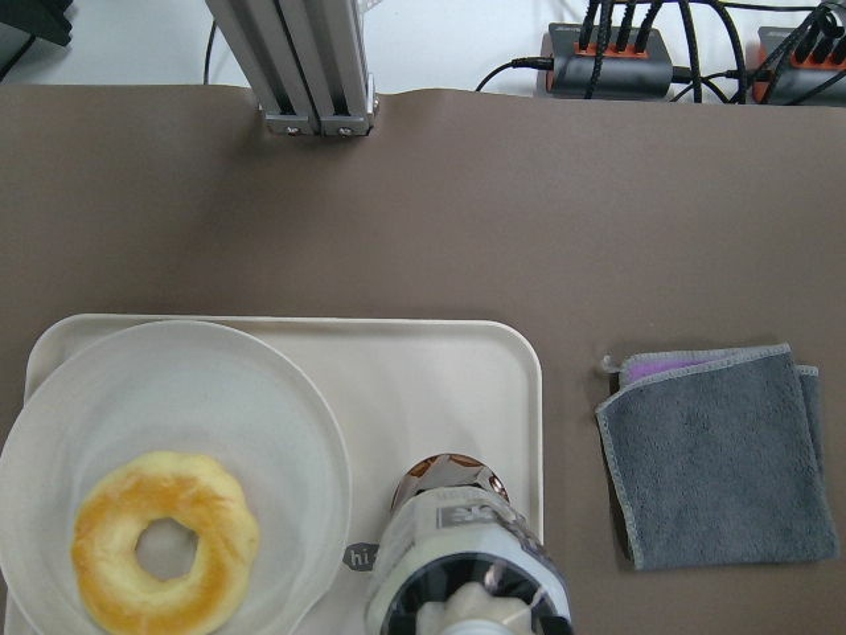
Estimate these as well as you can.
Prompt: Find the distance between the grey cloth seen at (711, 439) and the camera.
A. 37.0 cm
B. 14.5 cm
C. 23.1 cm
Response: A. 37.0 cm

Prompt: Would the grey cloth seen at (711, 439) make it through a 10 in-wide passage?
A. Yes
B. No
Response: A. Yes

